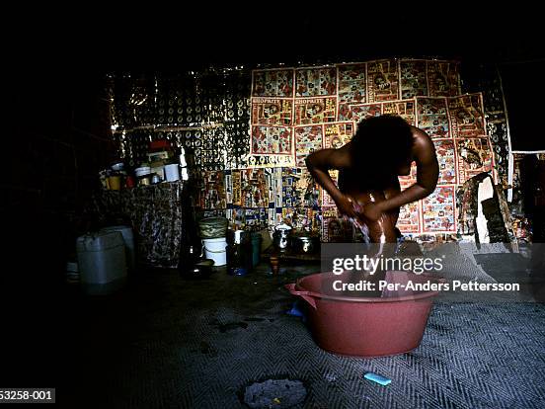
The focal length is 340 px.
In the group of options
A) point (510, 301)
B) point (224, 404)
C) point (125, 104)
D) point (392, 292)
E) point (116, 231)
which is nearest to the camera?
point (224, 404)

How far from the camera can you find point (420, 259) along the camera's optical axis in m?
4.18

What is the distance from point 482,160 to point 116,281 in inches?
183

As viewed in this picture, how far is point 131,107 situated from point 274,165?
246 centimetres

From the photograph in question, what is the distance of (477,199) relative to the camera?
4141 mm

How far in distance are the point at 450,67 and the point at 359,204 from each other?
3337 mm

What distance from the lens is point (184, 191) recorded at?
14.5ft

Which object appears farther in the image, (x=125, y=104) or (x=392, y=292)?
(x=125, y=104)

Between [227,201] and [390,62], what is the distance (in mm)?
3019

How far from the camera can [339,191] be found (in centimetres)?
241

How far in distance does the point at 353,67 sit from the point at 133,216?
3682 mm

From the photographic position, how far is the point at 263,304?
293 cm

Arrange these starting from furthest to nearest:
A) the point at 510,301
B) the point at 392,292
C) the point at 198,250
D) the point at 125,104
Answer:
the point at 125,104 → the point at 198,250 → the point at 510,301 → the point at 392,292

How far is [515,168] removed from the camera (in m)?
4.33

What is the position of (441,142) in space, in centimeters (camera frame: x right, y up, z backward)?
(226, 83, -454)

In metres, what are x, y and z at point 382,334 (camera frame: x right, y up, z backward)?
(0.58, -0.69, -1.79)

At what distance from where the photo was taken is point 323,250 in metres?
4.77

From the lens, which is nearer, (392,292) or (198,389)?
(198,389)

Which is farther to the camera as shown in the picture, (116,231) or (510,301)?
(116,231)

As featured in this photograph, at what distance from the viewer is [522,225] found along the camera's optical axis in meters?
4.35

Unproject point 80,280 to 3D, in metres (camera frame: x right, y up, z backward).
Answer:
(-1.95, -0.77, -3.38)

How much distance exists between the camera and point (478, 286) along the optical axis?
134 inches

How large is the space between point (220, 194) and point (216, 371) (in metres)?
3.51
